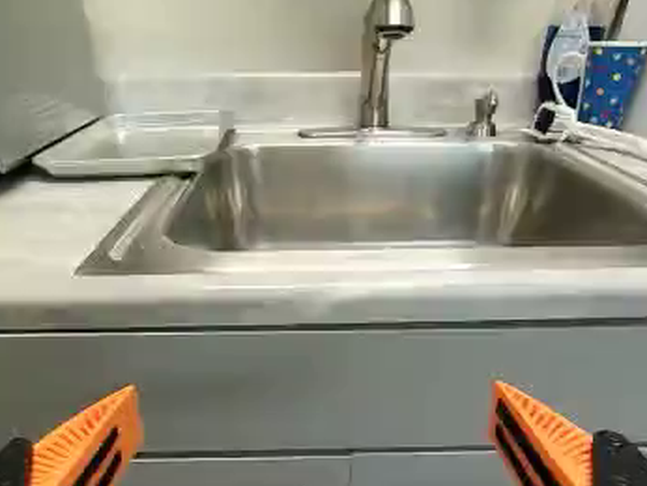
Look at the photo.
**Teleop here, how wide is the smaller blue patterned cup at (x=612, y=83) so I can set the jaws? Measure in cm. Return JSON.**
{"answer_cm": 8.1}

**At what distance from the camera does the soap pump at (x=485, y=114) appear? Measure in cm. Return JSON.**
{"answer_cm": 76.8}

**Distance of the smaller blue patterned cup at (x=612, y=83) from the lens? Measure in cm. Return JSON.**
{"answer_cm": 68.8}

